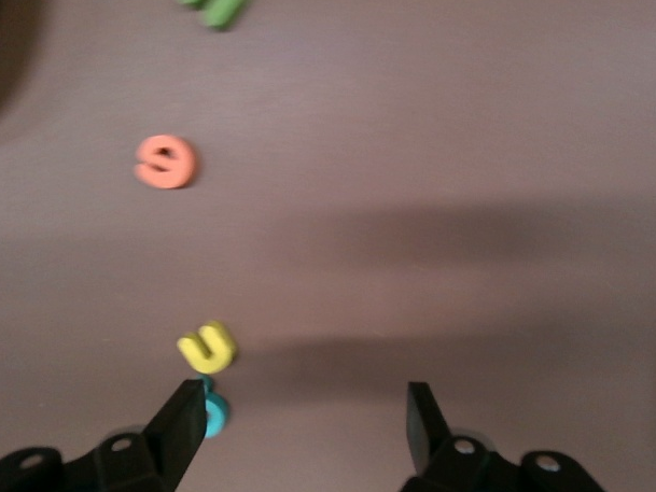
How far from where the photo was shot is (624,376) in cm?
21.2

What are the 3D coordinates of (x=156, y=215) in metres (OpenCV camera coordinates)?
(-0.089, -0.016, 0.217)

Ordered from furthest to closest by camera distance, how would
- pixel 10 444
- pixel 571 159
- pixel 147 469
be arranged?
pixel 10 444 > pixel 571 159 > pixel 147 469

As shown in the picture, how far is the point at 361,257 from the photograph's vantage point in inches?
8.37

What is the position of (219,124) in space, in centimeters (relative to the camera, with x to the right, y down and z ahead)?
(-5.3, -6.0, 20.6)

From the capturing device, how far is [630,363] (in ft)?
0.690

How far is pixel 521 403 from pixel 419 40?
7.56 inches

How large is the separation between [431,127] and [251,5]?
0.333 feet

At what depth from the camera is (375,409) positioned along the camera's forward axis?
22.8 centimetres

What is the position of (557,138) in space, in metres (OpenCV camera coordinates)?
(0.108, -0.051, 0.193)

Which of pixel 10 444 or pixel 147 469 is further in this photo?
pixel 10 444

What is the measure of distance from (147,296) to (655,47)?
274mm

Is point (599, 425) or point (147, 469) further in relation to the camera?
point (599, 425)

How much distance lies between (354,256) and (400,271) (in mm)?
24

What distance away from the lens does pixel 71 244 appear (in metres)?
0.224

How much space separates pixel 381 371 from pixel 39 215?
0.201 metres

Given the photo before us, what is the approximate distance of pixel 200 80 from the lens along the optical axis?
0.202 m

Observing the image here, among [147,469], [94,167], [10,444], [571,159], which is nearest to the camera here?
[147,469]

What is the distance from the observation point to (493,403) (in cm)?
22.1

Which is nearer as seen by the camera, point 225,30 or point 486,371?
point 225,30

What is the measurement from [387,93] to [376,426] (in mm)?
176

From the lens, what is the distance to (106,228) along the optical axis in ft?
0.726

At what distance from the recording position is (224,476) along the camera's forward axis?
0.803ft
